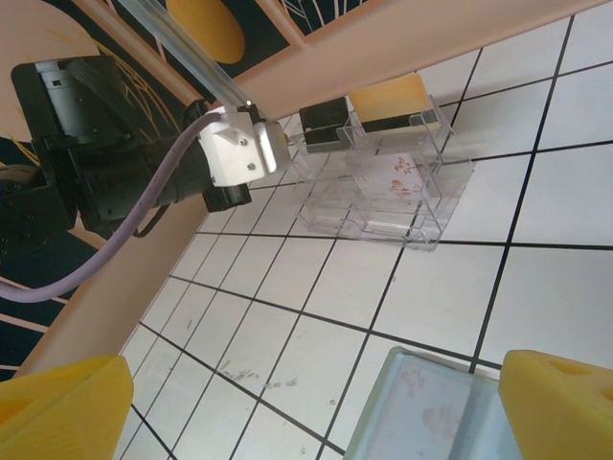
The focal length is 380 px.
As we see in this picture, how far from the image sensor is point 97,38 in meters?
0.704

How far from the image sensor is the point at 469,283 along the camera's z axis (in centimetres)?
31.1

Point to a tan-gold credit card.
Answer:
(388,96)

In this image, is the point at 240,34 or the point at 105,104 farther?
the point at 240,34

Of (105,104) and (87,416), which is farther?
(105,104)

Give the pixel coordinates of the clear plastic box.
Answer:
[383,187]

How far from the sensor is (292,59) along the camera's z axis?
2.314ft

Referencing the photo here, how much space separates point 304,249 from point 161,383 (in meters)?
0.280

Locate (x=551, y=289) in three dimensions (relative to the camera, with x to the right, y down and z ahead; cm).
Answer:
(17.4, 4.0, 26.6)

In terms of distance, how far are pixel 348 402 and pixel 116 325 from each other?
555 millimetres

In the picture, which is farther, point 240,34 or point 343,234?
point 240,34

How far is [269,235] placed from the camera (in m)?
0.567

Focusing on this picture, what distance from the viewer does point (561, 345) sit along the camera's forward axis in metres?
0.243

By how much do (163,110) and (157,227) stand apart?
0.244 m

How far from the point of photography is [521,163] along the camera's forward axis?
0.344 metres

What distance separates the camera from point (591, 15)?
0.392 m

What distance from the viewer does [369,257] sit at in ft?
1.326

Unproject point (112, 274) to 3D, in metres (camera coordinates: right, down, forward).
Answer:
(-0.367, 0.077, 0.713)

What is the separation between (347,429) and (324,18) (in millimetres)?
581
